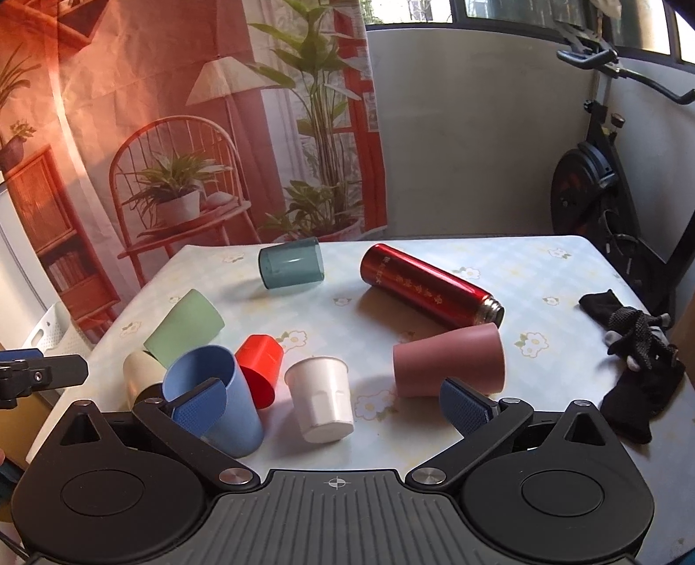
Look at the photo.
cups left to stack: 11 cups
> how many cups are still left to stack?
11 cups
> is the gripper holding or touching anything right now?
no, it doesn't look like it's holding anything.
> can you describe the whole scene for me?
a table covered with a light flowery cloth holds a bunch of cups in different colors, a red metal thermos lying on its side and a dark fabric item on the right. behind it there's a hanging printed with a chair and plants, plus a plain wall with windows above and an exercise bike in the corner. the black gripper is at the bottom of the view.
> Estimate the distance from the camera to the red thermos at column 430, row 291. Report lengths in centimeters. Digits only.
37.7
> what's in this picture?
a black robot gripper in front of a table with a pale floral cloth, several colored cups, a red thermos and a dark fabric item on it.
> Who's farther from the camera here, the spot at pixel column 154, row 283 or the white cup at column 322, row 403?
spot at pixel column 154, row 283
